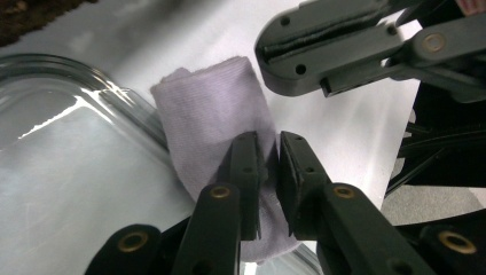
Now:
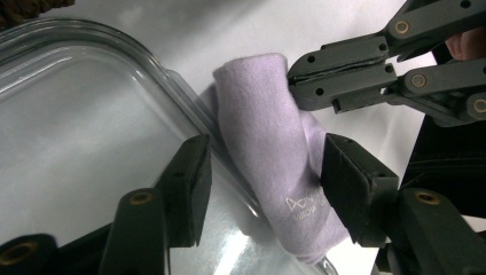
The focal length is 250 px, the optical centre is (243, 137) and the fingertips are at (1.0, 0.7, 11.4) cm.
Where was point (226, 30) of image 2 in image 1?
[181, 39]
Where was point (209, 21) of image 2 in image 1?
[162, 33]
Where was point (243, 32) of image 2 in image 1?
[201, 38]
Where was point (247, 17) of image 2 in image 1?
[203, 23]
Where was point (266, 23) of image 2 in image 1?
[226, 24]
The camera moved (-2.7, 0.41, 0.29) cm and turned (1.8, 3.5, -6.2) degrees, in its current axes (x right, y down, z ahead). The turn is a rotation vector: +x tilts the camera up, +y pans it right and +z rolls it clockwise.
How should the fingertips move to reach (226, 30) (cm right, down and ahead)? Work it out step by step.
In image 1: (181, 39)
Lens distortion: small
Without the rotation = (181, 39) rotated by (-1.8, -3.5, 6.2) degrees = (176, 40)
Parallax in x = 176 - 226 = -50 px
Pixels from centre = 176 - 243 = -67 px
Depth = (focal length * move right - pixels from centre * move ahead) / parallax = (250 * (-2.7) - (-67) * 0.29) / (-50) = (-675 - (-19.43)) / (-50) = -655.57 / (-50) = 13.1 cm
Right of the camera = (x - centre x) * depth / focal length = (226 - 243) * 13.1 / 250 = -0.9 cm
Down from the camera = (y - centre y) * depth / focal length = (30 - 137) * 13.1 / 250 = -5.6 cm
Offset = (right, down, depth) - fingertips = (-0.9, -5.6, 13.1) - (1.0, 0.7, 11.4) = (-1.9, -6.3, 1.7) cm
Would the fingertips close on that exact spot? no
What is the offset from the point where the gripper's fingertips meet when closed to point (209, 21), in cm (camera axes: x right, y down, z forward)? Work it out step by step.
In image 1: (162, 33)
Lens distortion: small
Without the rotation = (162, 33) rotated by (-1.8, -3.5, 6.2) degrees = (157, 31)
Parallax in x = 157 - 209 = -52 px
Pixels from centre = 157 - 243 = -86 px
Depth = (focal length * move right - pixels from centre * move ahead) / parallax = (250 * (-2.7) - (-86) * 0.29) / (-52) = (-675 - (-24.94)) / (-52) = -650.06 / (-52) = 12.5 cm
Right of the camera = (x - centre x) * depth / focal length = (209 - 243) * 12.5 / 250 = -1.7 cm
Down from the camera = (y - centre y) * depth / focal length = (21 - 137) * 12.5 / 250 = -5.8 cm
Offset = (right, down, depth) - fingertips = (-1.7, -5.8, 12.5) - (1.0, 0.7, 11.4) = (-2.7, -6.5, 1.1) cm
Would the fingertips close on that exact spot? no
